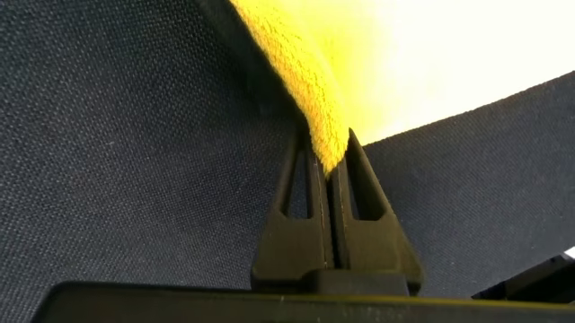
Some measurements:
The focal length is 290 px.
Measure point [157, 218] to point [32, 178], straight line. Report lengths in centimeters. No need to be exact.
5 centimeters
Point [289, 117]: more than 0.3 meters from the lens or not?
No
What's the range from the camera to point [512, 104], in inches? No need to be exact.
Its depth is about 7 inches.
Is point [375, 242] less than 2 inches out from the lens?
No
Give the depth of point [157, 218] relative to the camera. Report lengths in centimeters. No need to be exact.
It's about 13 centimeters away.
